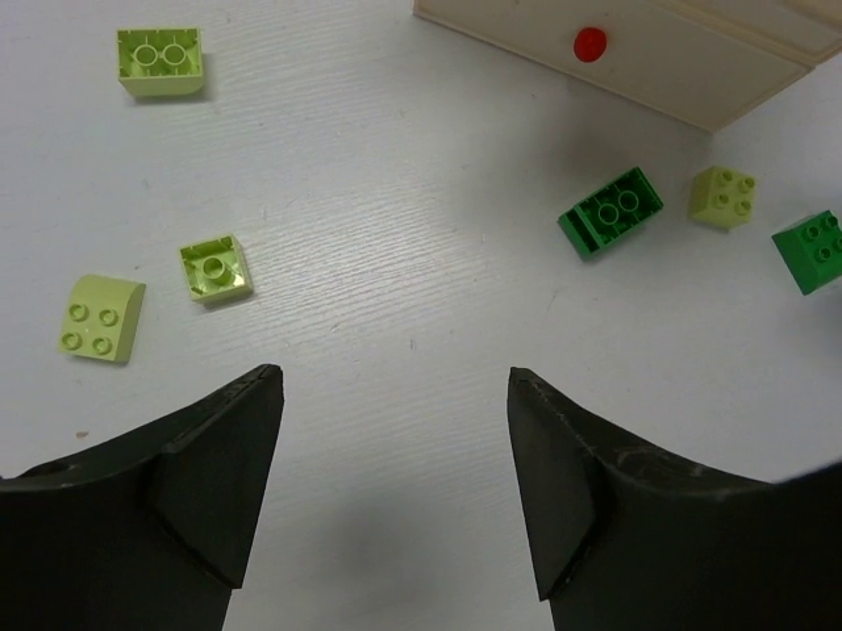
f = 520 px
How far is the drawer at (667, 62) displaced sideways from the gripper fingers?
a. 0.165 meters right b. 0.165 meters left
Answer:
a
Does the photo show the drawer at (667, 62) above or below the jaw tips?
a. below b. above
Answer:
b
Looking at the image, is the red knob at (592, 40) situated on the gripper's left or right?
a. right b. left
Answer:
a
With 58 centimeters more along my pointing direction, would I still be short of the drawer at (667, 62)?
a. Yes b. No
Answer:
b
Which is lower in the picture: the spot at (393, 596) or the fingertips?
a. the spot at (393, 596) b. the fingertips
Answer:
a
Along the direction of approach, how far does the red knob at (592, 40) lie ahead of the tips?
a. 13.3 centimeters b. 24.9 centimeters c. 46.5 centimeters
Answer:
b
